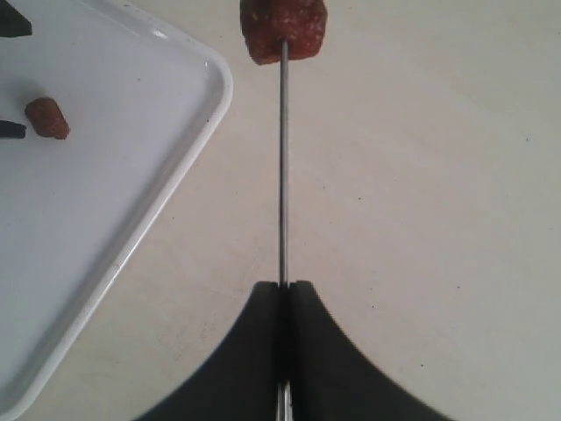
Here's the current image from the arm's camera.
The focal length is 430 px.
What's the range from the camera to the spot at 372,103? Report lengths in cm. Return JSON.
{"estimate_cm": 27.7}
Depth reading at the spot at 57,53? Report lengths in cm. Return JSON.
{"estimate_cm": 28.2}
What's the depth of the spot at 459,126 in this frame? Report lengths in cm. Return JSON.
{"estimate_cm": 27.4}
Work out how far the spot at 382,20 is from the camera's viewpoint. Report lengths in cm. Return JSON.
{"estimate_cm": 28.7}
